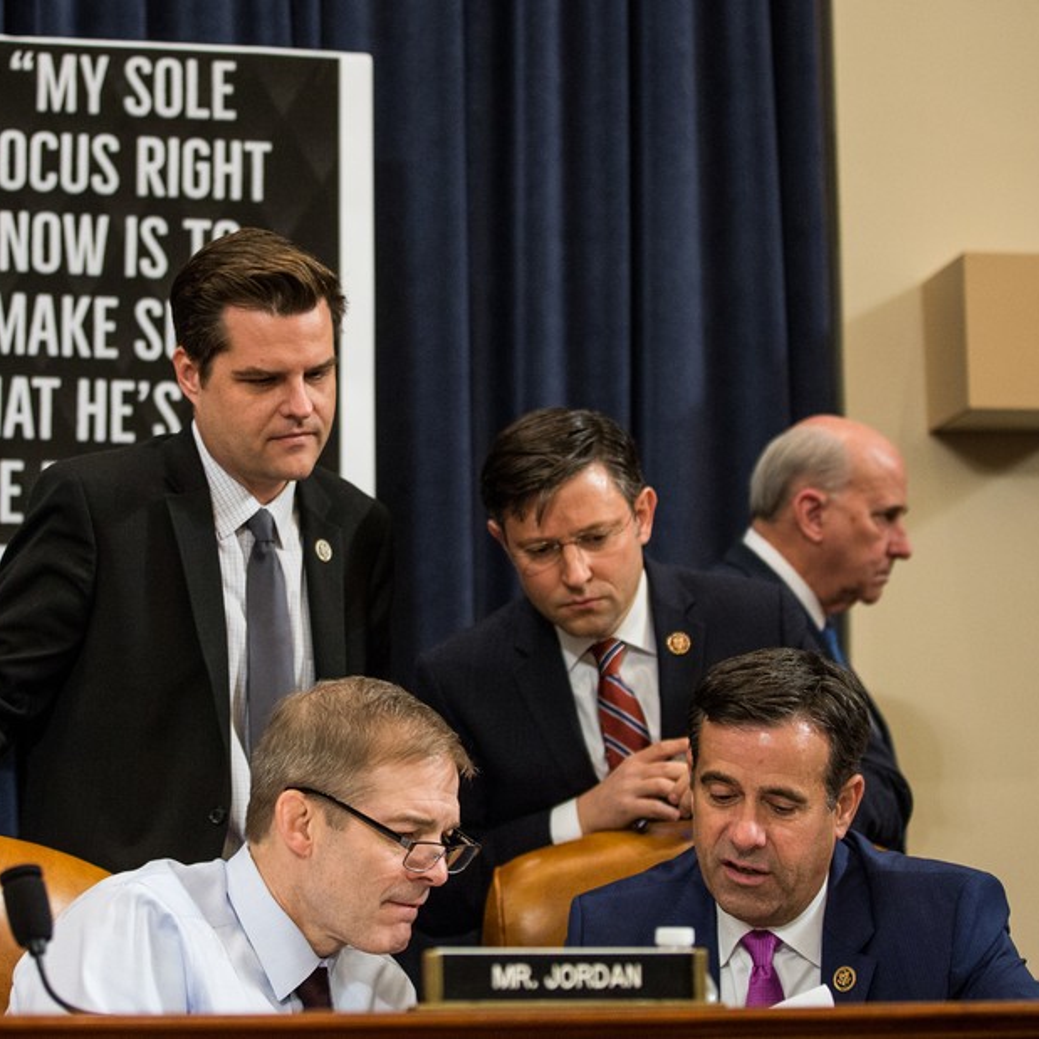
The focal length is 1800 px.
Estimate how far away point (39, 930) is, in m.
1.60
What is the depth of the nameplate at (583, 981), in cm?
154.4
